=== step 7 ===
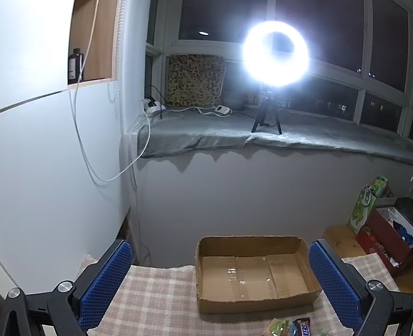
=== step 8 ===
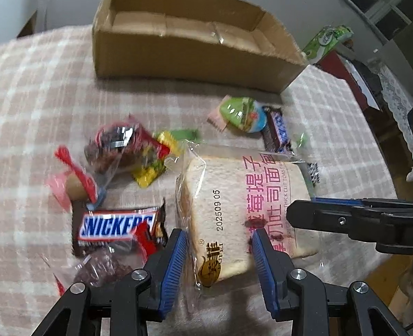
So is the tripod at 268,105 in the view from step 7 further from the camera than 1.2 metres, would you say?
No
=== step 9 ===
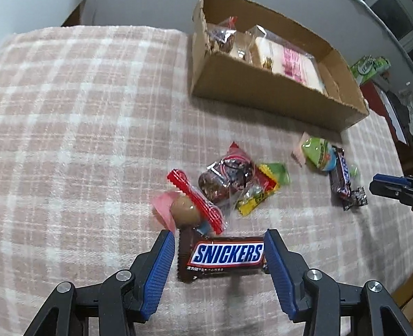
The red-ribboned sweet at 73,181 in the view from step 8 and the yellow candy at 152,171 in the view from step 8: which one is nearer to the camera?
The red-ribboned sweet is nearer the lens.
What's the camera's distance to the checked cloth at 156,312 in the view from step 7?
That's 0.341 metres.
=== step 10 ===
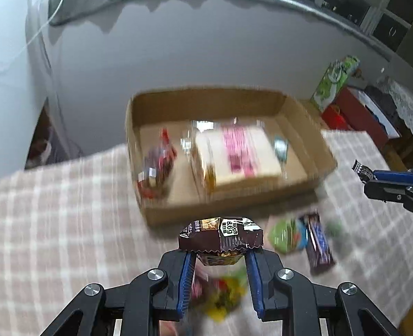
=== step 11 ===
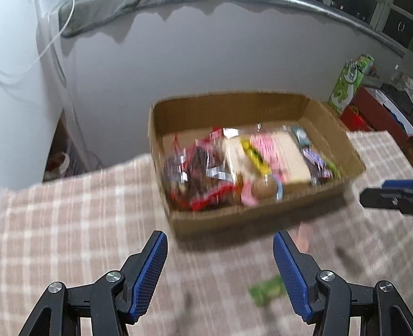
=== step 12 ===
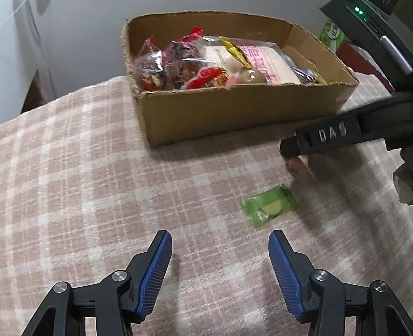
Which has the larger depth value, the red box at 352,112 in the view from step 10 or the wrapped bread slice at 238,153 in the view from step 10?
The farther one is the red box.
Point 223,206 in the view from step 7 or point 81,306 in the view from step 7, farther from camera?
I'd go with point 223,206 in the view from step 7.
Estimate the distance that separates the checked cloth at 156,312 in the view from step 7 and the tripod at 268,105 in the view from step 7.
roughly 0.815 metres
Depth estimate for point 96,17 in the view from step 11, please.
Roughly 0.394 metres.
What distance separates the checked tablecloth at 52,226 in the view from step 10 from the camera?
The camera is 0.205 metres from the checked tablecloth at 52,226 in the view from step 10.
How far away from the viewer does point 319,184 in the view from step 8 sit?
The depth is 0.243 metres.
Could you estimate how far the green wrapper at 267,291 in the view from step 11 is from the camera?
It's about 0.189 metres away.
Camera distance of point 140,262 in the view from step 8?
0.135 metres, roughly.
